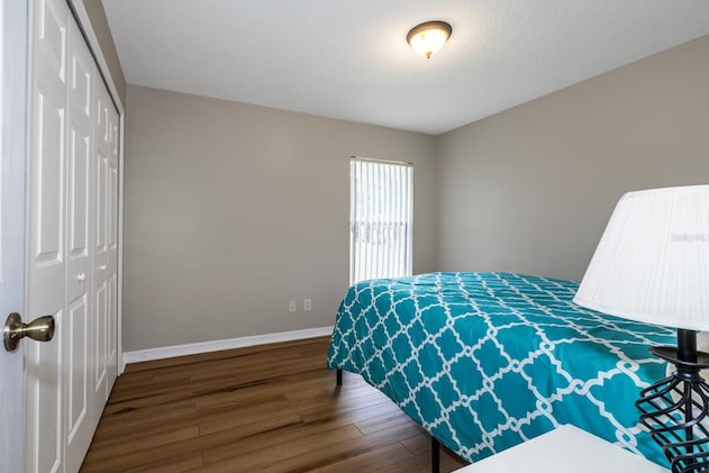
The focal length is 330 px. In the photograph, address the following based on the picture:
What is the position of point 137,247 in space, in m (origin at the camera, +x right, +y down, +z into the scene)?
(-1.92, 0.10, 2.94)

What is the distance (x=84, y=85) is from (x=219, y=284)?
2.06 meters

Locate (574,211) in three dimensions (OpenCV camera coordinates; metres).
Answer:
(1.94, -0.22, 2.94)

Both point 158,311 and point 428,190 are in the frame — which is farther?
point 428,190

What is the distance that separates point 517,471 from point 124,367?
3.09 meters

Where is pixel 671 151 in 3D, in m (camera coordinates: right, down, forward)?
(2.25, -0.61, 2.37)

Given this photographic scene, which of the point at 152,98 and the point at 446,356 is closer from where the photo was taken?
the point at 446,356

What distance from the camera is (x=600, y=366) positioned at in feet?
3.38

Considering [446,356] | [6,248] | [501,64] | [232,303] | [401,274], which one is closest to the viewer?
[6,248]

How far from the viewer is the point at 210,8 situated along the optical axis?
1951mm

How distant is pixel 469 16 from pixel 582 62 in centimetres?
117

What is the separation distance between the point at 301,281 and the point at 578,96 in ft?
10.3

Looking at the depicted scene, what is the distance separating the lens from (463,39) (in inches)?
89.1

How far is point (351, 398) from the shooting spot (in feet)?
7.52

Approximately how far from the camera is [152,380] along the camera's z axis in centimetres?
256

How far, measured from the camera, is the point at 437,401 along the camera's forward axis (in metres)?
1.53

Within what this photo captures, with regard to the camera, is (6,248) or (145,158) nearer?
(6,248)

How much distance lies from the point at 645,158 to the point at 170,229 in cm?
395

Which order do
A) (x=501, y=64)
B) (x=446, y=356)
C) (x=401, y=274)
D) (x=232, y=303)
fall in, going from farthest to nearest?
(x=401, y=274) > (x=232, y=303) > (x=501, y=64) > (x=446, y=356)

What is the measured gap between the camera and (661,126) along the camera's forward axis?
242cm

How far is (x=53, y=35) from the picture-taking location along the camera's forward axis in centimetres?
115

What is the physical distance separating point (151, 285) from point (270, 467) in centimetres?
209

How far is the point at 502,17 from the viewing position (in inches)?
79.8
